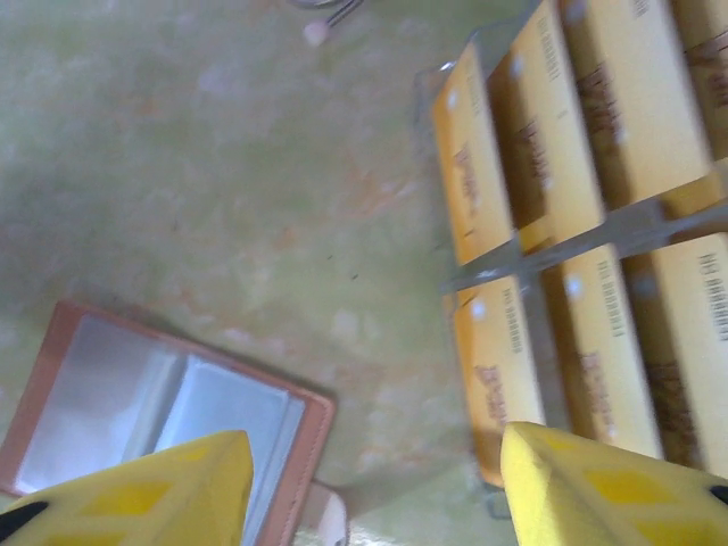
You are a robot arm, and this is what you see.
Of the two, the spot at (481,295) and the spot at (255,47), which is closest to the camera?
the spot at (481,295)
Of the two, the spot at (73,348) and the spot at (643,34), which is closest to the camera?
the spot at (643,34)
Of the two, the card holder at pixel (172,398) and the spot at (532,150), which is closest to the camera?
the spot at (532,150)
